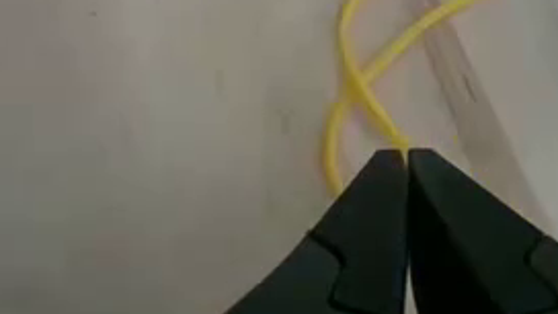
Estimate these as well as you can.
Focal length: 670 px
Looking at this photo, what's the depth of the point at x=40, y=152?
13.2 cm
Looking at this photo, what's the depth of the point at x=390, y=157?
10.4 cm
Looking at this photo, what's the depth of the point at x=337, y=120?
16.1 cm
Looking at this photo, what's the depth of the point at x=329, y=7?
17.0 cm
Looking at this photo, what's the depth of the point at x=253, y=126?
15.2 cm
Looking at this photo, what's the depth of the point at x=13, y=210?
12.8 cm
